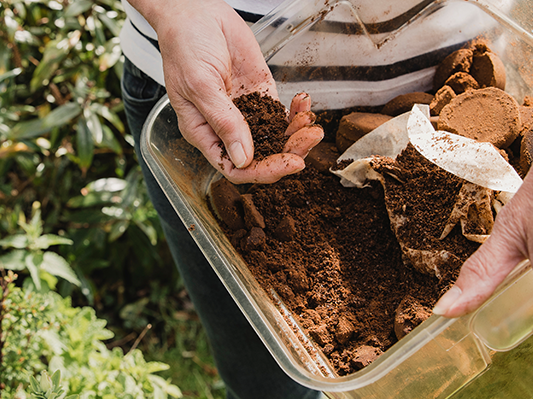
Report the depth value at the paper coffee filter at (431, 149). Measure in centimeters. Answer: Approximately 50.7 centimeters.
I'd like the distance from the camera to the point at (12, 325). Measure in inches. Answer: Approximately 25.9 inches.
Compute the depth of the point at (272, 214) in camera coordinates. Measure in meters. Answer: Approximately 0.557 meters.
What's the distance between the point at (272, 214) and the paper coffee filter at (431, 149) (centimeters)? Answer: Approximately 12.6 centimeters.
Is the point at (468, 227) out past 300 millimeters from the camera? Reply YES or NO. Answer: YES.
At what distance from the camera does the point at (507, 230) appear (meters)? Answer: Approximately 0.422 meters.
